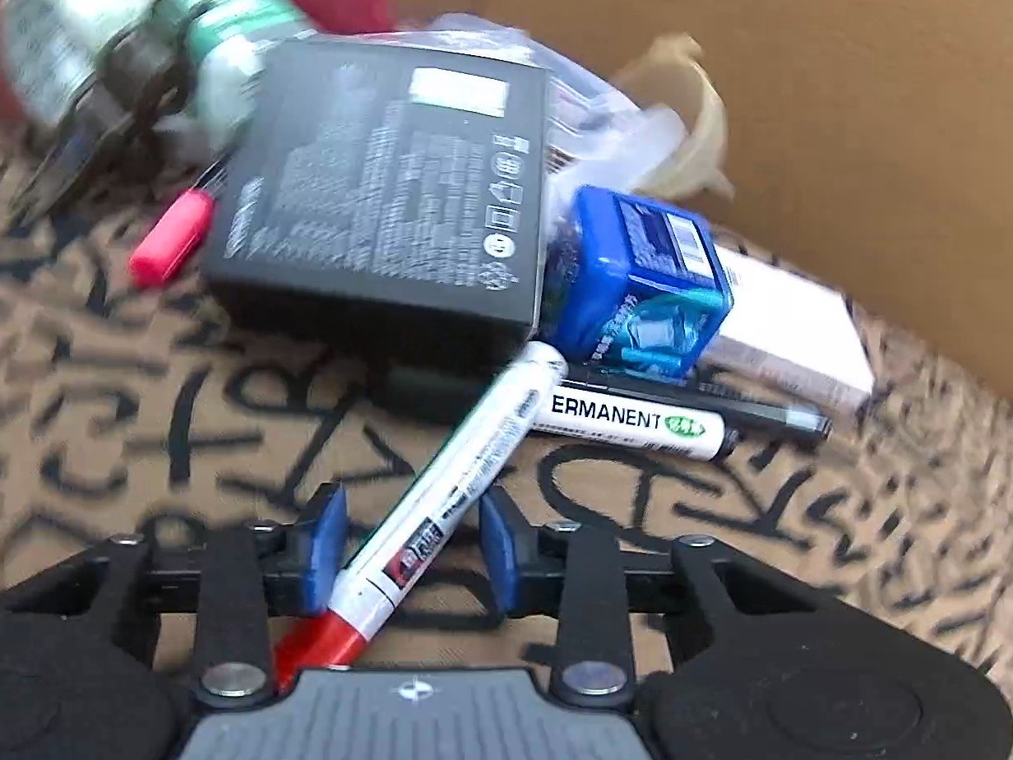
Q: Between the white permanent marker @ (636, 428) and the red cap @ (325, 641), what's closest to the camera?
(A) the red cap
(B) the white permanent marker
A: (A) the red cap
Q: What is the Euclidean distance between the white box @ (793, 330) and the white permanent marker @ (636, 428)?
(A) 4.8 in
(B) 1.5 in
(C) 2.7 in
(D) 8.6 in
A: (A) 4.8 in
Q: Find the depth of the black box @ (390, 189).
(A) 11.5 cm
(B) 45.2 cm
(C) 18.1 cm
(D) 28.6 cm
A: (C) 18.1 cm
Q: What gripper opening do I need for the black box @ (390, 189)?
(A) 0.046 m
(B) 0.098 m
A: (B) 0.098 m
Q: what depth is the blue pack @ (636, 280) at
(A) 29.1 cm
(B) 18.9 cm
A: (B) 18.9 cm
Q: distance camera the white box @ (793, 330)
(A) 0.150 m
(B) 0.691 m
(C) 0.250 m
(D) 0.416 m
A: (C) 0.250 m
